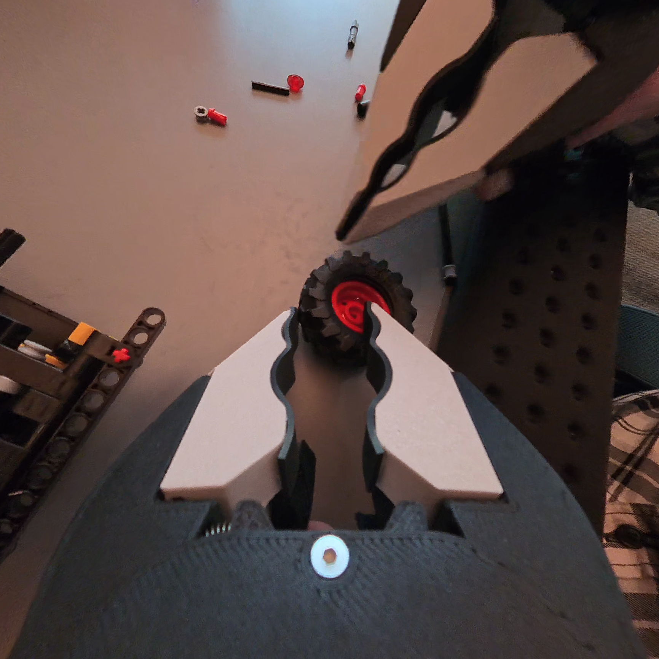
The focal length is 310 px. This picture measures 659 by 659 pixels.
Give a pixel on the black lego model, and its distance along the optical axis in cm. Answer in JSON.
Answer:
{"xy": [26, 393], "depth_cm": 9.6}

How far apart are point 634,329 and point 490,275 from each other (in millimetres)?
266

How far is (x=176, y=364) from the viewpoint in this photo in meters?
0.147

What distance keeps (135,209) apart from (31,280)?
59 mm

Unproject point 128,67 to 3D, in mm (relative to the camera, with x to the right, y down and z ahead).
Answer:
(-120, -156, 194)

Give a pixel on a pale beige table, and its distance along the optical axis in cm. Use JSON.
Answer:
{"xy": [125, 156], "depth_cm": 17.5}

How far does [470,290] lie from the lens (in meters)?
0.172

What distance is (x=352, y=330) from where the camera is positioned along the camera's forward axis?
0.135m

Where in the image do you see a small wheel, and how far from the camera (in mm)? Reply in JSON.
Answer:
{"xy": [356, 304], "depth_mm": 145}

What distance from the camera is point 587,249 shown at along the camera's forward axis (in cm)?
19.0

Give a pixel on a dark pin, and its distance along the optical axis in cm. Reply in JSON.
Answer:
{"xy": [352, 33], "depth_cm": 23.3}

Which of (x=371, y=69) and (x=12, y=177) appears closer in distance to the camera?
(x=12, y=177)

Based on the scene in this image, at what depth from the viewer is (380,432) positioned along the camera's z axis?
74mm

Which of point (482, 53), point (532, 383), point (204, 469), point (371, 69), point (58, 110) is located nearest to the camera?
point (204, 469)

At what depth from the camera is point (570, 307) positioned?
17.4cm

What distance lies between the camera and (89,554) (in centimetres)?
5.1

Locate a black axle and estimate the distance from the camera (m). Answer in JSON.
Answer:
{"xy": [270, 88], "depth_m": 0.206}

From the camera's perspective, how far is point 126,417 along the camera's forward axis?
0.445 ft

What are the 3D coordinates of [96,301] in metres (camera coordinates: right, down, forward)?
(-0.111, -0.013, 0.149)

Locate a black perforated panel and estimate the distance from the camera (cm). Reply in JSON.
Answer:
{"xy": [540, 334], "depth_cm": 16.6}

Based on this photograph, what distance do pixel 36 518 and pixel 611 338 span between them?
0.290m

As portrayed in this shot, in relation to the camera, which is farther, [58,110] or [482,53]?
[58,110]

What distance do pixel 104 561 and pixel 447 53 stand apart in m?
0.174
